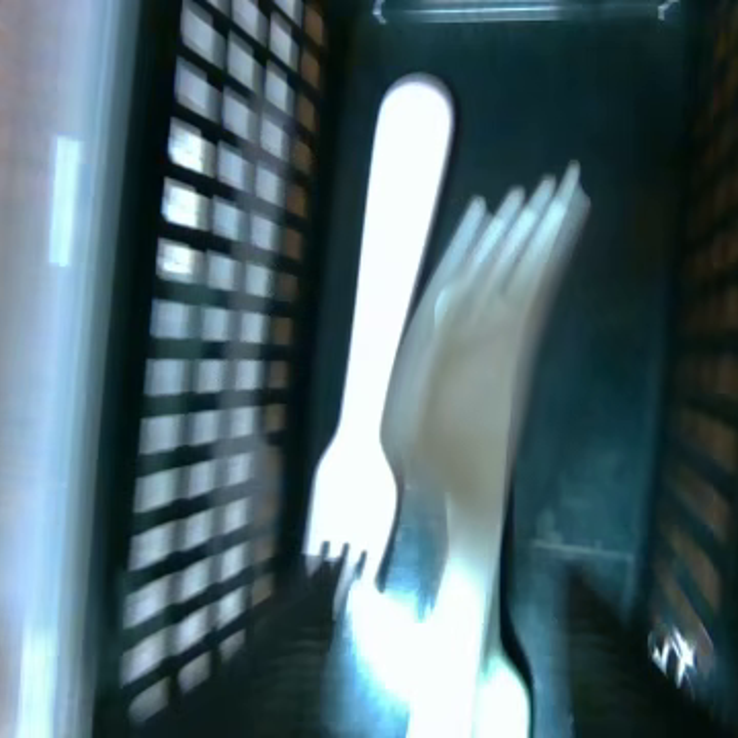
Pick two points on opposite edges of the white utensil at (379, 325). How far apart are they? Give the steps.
Real size ≈ 13.4 cm
Opposite edges: (347, 547), (417, 75)
Size in the image = √((417 − 347)² + (547 − 75)²) = 477 px
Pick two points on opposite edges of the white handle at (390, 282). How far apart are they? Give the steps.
Real size ≈ 10.2 cm
Opposite edges: (367, 438), (421, 77)
Size in the image = √((421 − 367)² + (438 − 77)²) = 365 px
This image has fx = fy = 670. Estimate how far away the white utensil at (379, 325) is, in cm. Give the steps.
Depth = focal length × real size ÷ size in the image = 670 × 13.4 ÷ 477 = 18.8 cm
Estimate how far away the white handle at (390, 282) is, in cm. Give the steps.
Depth = focal length × real size ÷ size in the image = 670 × 10.2 ÷ 365 = 18.7 cm
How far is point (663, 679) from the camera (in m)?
0.064
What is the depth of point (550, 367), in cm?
17.8
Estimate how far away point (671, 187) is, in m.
0.176
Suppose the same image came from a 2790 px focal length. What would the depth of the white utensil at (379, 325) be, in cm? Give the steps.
Depth = focal length × real size ÷ size in the image = 2790 × 13.4 ÷ 477 = 78.4 cm
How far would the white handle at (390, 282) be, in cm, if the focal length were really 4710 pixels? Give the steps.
Depth = focal length × real size ÷ size in the image = 4710 × 10.2 ÷ 365 = 131.6 cm
